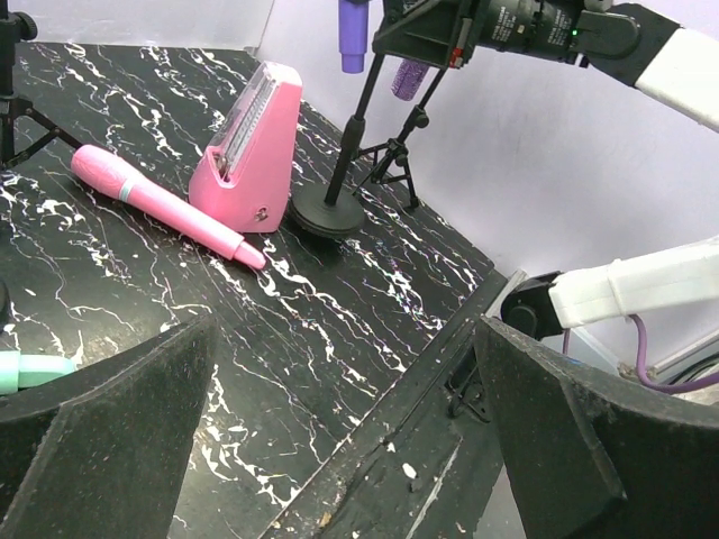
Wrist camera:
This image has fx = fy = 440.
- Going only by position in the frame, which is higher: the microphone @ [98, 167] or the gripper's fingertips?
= the microphone @ [98, 167]
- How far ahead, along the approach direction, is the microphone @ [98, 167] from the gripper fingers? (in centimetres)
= 31
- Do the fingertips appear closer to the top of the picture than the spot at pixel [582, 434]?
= yes
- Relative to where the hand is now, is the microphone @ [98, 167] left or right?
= left
